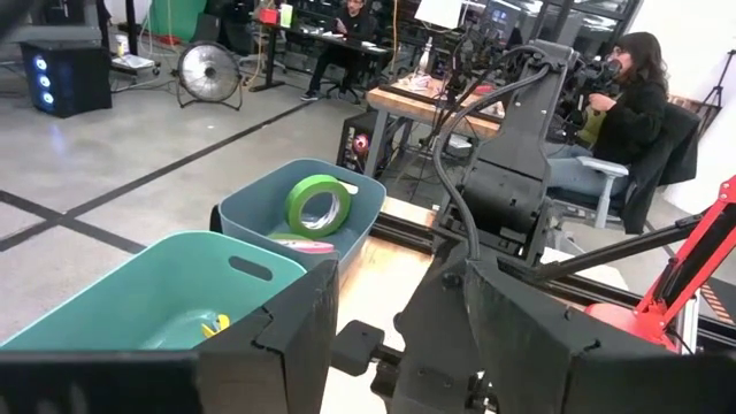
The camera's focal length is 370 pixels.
Input: How wide is the green tape roll near (317, 184), for grasping purposes, in millimeters?
Output: about 116 mm
Input: Tell me the distance from the viewpoint to the green tape roll near (317, 184). Use millimeters.
Output: about 631 mm
